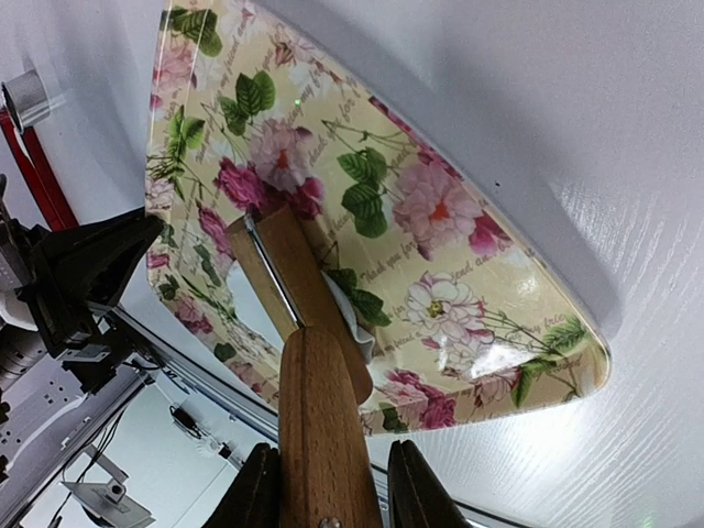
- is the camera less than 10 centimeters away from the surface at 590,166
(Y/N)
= Y
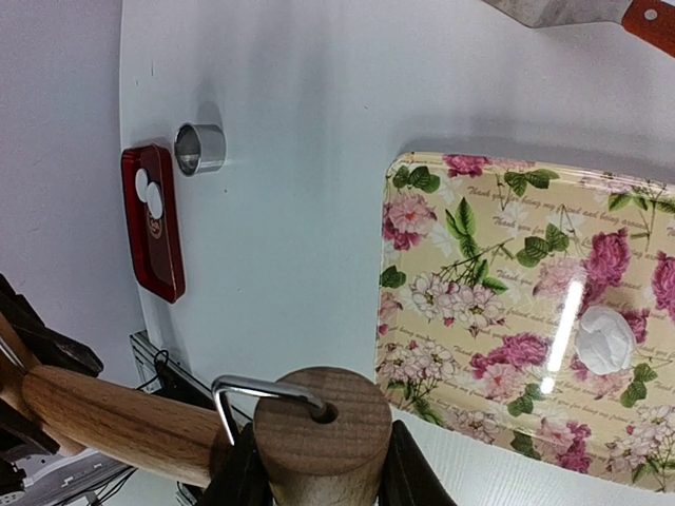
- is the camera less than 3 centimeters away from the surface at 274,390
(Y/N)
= N
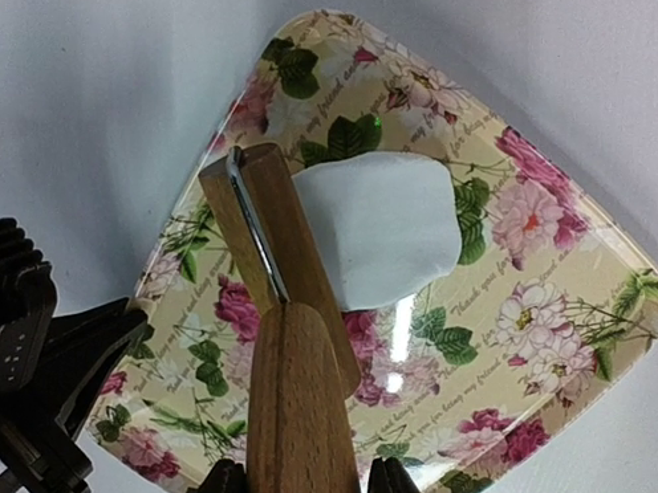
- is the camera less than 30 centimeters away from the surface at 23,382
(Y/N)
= Y
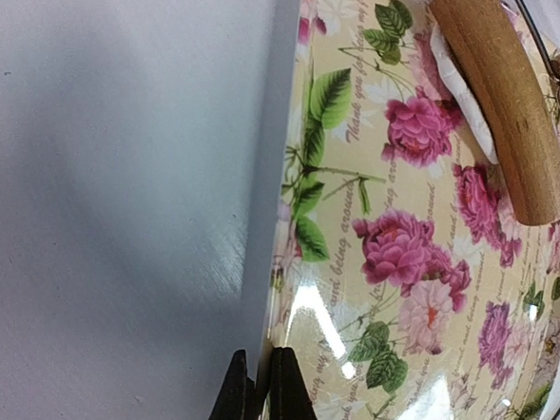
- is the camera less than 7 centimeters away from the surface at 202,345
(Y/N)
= N
